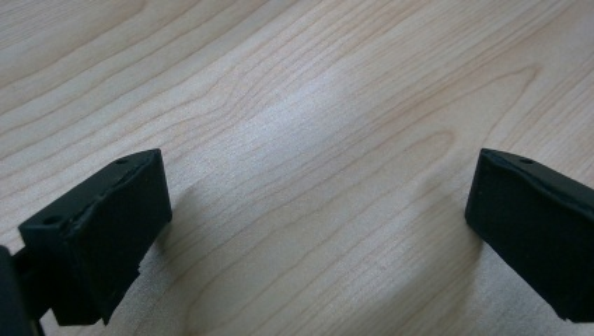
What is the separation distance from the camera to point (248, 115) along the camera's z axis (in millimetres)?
110

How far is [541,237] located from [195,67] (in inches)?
4.70

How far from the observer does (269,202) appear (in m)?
0.099

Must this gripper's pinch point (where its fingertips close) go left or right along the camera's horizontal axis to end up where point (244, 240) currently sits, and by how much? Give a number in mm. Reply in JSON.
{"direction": "left", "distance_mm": 26}

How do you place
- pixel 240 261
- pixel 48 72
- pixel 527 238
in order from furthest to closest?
pixel 48 72, pixel 240 261, pixel 527 238

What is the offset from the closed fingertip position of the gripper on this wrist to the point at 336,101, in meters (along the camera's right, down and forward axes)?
(0.005, -0.027, 0.001)

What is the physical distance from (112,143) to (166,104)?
0.075 feet

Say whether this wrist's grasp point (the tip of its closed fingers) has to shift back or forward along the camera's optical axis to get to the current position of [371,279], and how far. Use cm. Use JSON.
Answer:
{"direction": "back", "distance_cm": 2.2}

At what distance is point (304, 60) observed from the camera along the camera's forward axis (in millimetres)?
120

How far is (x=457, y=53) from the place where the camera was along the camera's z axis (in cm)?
12.2

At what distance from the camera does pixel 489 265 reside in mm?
91

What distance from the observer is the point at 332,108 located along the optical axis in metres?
0.112

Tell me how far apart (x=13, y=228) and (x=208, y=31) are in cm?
9.6

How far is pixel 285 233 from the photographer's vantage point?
0.095m

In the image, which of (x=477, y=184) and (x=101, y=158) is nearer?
(x=477, y=184)

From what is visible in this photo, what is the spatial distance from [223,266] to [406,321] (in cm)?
5.5

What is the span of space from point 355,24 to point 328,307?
109 millimetres

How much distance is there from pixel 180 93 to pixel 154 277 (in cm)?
6.5

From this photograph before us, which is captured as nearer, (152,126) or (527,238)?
(527,238)

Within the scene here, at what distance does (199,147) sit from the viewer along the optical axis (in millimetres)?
105

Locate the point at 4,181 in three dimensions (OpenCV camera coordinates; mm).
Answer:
(-97, 4, 100)

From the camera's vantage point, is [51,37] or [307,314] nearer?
[307,314]

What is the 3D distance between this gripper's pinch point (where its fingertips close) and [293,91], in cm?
3.3

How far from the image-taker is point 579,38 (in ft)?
0.414

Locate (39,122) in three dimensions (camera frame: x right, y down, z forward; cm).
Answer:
(-9.2, -1.6, 10.8)

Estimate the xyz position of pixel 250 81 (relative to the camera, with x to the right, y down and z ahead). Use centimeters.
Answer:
(-1.8, -3.3, 11.6)

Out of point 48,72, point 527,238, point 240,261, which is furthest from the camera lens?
point 48,72
